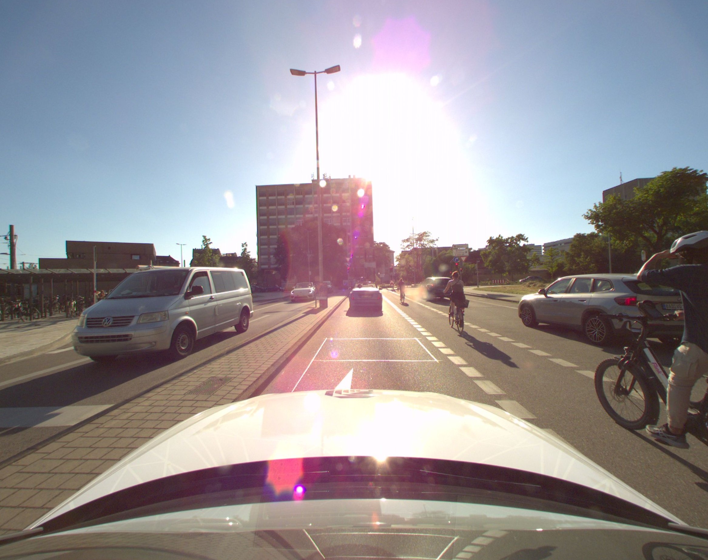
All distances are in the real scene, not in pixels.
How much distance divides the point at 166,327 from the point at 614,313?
21.8 ft

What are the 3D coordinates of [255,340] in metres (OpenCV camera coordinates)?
(-2.29, 1.38, 6.73)

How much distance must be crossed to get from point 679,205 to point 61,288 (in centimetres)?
6031

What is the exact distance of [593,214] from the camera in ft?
110

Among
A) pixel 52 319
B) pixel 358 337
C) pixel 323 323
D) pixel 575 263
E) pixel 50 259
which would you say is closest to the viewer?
pixel 358 337

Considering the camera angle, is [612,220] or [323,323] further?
[612,220]

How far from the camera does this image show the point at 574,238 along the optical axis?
73.6 meters

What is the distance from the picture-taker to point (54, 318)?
15.1 metres

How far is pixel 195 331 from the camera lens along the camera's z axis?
6362mm

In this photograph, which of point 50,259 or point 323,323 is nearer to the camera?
point 323,323

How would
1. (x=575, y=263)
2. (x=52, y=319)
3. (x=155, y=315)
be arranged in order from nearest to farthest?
(x=155, y=315) < (x=52, y=319) < (x=575, y=263)

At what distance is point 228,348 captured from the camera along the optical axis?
5943 mm

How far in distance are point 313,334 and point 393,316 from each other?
4.83 m

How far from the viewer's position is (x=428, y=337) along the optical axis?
25.6ft

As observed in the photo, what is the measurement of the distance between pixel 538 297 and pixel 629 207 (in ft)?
106

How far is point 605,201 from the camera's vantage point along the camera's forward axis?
108 feet

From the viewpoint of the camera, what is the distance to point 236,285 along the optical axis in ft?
28.1

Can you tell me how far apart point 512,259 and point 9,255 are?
243 feet

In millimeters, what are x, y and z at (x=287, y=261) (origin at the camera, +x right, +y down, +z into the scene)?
(-18170, -4764, 78447)

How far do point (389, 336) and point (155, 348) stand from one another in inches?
206

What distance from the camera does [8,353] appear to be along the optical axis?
6.59m

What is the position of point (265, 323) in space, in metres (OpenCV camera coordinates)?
(-3.18, 1.53, 10.38)

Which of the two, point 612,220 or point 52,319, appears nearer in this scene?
point 52,319
